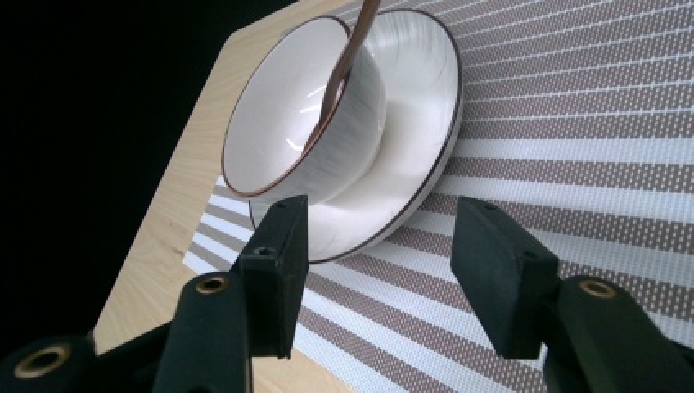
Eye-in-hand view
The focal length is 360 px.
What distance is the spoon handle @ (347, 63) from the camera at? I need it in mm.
About 156 millimetres
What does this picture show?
A white bowl with a dark rim and a brown utensil in it sits on a matching plate on a striped mat over a light wooden table, with black gripper jaws open in front.
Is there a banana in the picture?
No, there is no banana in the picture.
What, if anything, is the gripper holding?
The gripper is not holding anything; its jaws are open.
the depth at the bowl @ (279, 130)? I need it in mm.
About 254 millimetres
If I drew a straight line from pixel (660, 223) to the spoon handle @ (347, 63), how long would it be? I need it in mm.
About 137 millimetres
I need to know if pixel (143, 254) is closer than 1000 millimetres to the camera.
Yes
